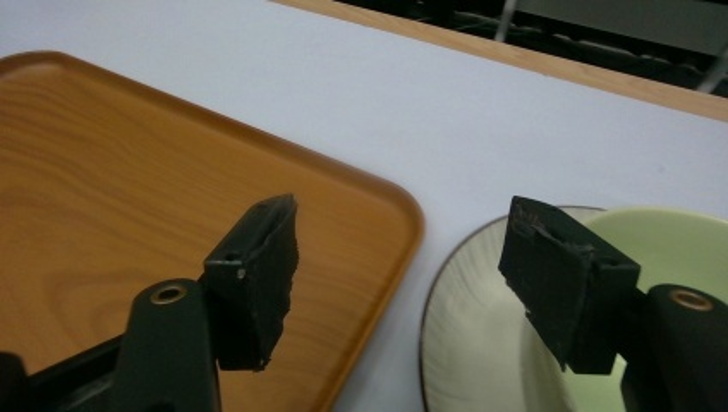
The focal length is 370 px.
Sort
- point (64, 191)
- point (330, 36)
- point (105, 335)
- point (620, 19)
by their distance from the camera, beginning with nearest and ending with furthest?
point (105, 335)
point (64, 191)
point (330, 36)
point (620, 19)

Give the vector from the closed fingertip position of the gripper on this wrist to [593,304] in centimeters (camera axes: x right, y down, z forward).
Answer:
(3.4, 1.2, -4.4)

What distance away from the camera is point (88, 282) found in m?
0.19

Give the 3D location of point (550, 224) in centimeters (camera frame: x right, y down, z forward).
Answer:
(4.2, 0.4, 8.4)

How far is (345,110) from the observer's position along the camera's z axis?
30.5 cm

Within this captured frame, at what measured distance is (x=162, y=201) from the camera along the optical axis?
227mm

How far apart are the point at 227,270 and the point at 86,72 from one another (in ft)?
1.15

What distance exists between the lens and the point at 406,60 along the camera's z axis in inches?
14.48

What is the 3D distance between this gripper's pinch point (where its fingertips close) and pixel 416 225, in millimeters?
105

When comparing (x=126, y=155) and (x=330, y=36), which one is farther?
(x=330, y=36)

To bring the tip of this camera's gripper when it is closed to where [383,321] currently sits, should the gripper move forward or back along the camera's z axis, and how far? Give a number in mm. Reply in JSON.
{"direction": "forward", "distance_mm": 70}

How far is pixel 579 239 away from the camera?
7.7 cm

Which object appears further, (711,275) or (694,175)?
(694,175)

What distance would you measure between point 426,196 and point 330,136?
0.291 feet

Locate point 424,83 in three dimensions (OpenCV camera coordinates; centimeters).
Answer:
(5.6, -11.2, 34.0)

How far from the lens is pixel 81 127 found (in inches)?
10.69

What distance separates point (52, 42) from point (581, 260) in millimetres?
485

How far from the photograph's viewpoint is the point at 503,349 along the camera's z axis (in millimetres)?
169

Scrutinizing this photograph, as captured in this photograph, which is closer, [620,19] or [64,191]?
[64,191]

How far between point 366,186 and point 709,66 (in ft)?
5.23

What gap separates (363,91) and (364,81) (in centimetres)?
1.8

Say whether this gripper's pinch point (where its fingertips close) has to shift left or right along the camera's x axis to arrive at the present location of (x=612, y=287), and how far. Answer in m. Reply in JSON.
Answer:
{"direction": "right", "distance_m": 0.036}

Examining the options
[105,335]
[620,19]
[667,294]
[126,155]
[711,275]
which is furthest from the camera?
[620,19]

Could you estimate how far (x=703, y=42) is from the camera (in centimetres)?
120.5

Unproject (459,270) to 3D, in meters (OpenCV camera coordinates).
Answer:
(0.046, 0.031, 0.178)

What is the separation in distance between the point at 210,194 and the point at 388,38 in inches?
10.74

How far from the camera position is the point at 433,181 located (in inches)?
9.94
